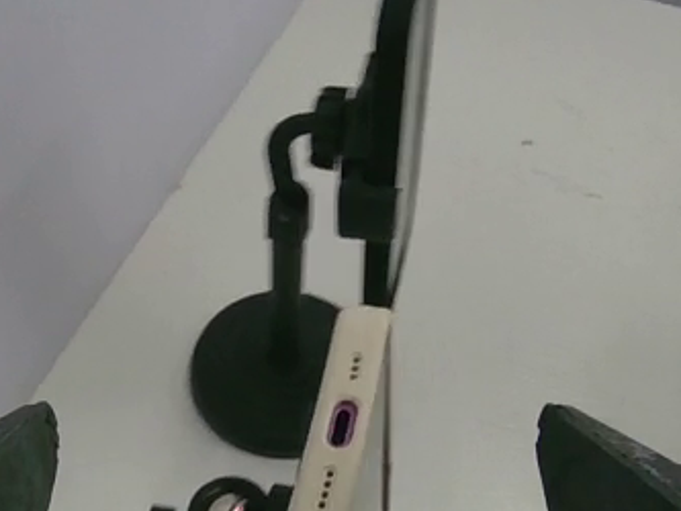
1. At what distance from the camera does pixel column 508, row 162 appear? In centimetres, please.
63.4 cm
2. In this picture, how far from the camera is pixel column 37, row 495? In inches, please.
5.3 in
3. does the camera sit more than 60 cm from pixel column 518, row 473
no
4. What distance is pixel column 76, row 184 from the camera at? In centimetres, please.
45.3 cm
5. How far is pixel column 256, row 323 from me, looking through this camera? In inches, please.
19.3 in
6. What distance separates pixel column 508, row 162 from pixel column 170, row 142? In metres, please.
0.258 m
